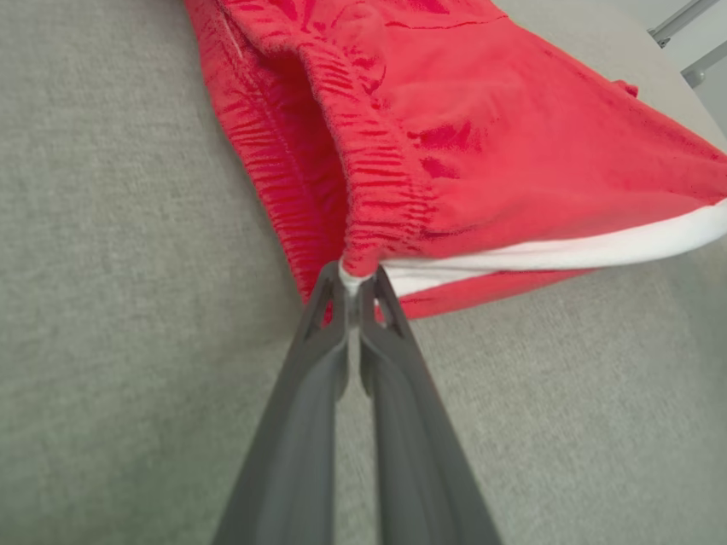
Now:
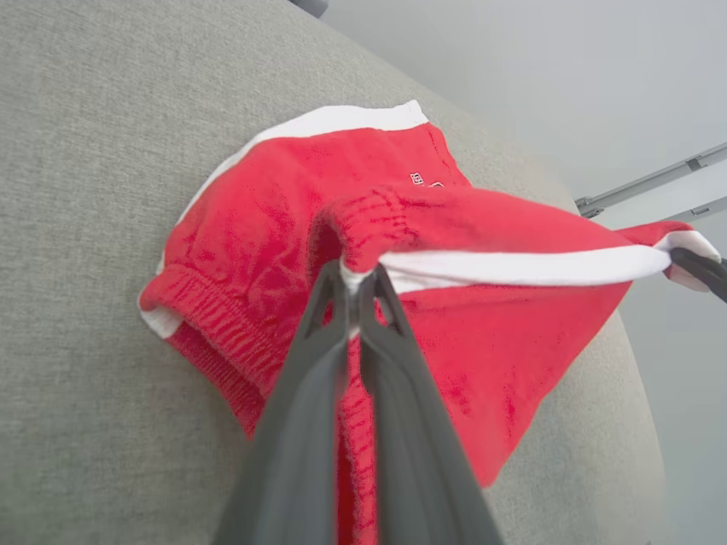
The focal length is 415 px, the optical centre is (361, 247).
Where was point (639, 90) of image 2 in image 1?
out of view
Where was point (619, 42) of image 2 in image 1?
out of view
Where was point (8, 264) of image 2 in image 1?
[31, 335]
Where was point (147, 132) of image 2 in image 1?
[142, 99]
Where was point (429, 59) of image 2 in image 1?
out of view
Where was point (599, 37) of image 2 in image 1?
out of view
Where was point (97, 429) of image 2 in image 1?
[223, 503]
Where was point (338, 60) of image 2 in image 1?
out of view
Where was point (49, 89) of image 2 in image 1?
out of view
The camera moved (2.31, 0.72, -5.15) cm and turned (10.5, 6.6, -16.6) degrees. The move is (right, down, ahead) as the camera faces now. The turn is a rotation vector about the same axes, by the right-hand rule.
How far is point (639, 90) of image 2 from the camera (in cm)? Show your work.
In image 1: out of view, so can't triangulate
Depth: about 82.2 cm
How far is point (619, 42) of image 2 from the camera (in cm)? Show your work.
In image 1: out of view, so can't triangulate
Depth: about 71.3 cm
